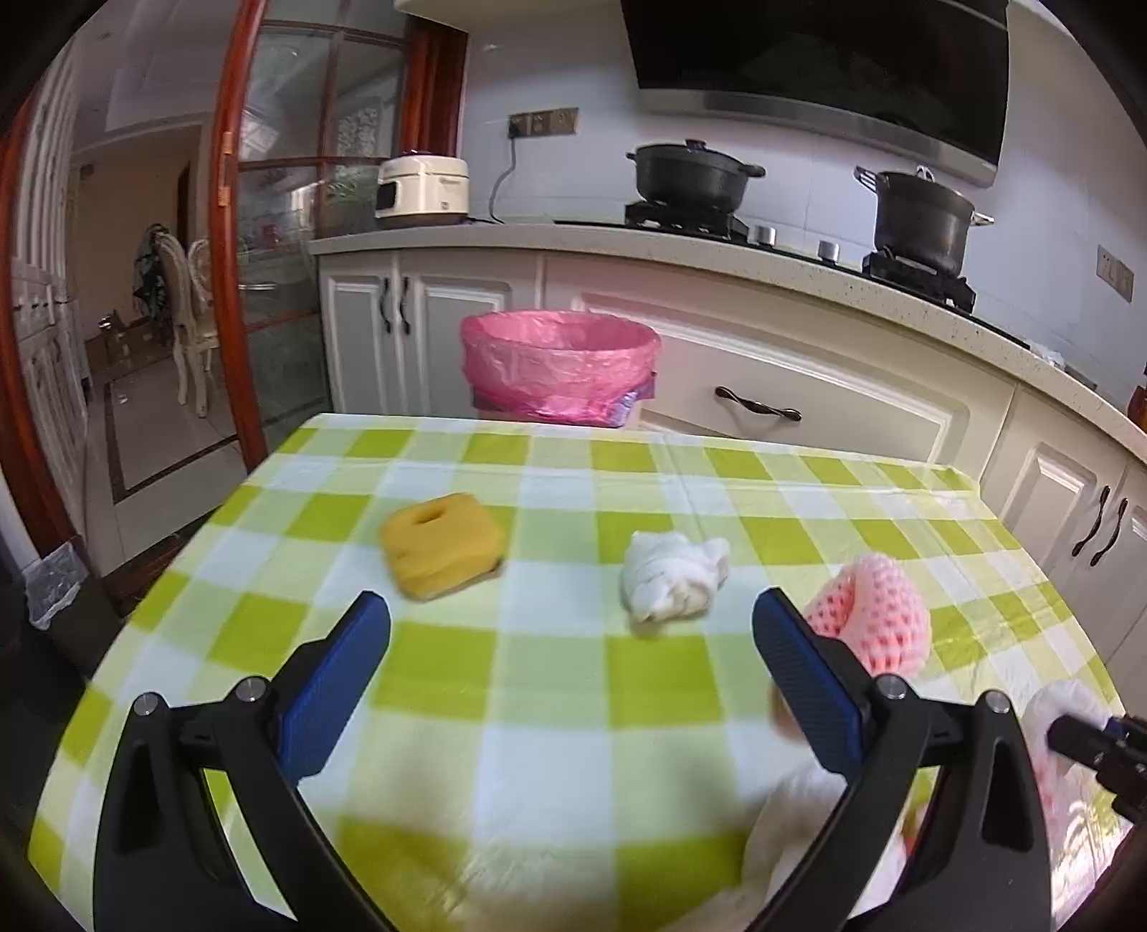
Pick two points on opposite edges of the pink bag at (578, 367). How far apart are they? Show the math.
True size: about 21.7 cm
Opposite edges: (463, 359), (653, 373)
Apparent size = sqrt((653 - 463)^2 + (373 - 359)^2) = 191 px
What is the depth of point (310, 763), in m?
0.061
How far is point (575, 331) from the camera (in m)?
0.639
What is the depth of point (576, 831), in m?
0.134
